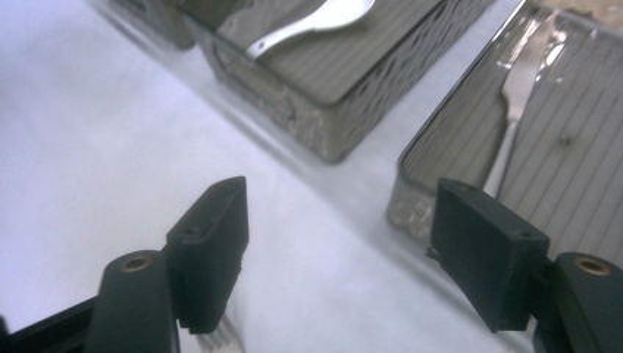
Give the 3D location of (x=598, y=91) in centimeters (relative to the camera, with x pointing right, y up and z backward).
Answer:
(22.9, 6.7, -25.2)

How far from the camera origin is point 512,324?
0.235ft

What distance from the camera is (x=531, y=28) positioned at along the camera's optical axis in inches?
11.11

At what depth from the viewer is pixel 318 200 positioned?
237mm

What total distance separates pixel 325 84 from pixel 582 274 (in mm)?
243

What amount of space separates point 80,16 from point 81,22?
0.01 m

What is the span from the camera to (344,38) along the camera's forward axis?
11.76 inches

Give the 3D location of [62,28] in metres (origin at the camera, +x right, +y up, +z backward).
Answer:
(-0.271, 0.161, -0.346)

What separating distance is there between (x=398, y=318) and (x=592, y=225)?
144mm

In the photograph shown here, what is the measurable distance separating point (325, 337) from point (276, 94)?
160mm

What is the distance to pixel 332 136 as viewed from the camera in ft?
0.67

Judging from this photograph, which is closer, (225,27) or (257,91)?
(257,91)

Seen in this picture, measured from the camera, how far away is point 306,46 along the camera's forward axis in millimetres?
299

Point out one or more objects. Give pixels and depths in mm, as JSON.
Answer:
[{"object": "fork", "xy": [224, 337], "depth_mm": 204}]

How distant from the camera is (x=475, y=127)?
0.815ft

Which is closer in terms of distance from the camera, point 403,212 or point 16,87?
point 403,212

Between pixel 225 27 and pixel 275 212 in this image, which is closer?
pixel 275 212

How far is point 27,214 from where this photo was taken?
256 millimetres
